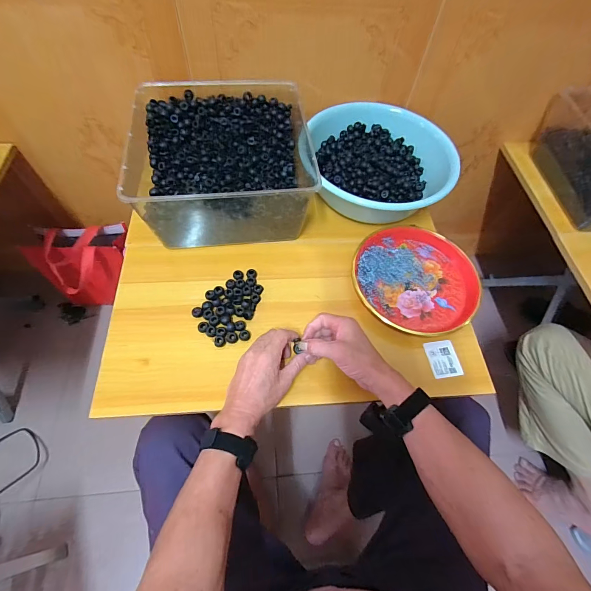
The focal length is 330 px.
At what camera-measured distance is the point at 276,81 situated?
0.588m

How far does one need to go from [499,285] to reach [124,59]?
44.54 inches

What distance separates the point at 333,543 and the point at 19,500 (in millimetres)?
728

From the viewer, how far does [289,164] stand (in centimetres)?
61.9

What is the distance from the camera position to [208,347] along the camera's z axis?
50.3 cm

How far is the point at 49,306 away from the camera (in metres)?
1.002

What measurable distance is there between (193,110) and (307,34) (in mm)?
231

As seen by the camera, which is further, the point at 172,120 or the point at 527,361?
the point at 527,361

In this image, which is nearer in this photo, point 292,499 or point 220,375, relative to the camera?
point 220,375

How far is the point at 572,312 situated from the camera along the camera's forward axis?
0.796 m

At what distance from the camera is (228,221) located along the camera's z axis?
556 millimetres

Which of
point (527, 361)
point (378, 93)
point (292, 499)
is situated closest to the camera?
point (378, 93)

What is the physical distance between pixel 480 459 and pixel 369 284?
29.7 cm

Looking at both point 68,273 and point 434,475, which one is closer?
point 434,475

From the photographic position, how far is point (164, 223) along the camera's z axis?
52.4 cm

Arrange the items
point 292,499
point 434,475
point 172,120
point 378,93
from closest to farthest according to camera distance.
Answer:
1. point 434,475
2. point 172,120
3. point 378,93
4. point 292,499

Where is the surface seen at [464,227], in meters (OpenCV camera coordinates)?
(0.561, -0.225, 1.086)

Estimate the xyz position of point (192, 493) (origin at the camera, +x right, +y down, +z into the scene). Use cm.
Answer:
(-10.7, 20.7, 34.1)

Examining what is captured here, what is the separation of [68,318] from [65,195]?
15.19 inches

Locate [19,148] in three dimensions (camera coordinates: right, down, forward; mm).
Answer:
(-566, -302, 671)

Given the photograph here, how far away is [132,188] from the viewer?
2.091 feet

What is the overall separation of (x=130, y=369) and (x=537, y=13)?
33.56 inches

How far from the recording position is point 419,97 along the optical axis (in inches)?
25.74
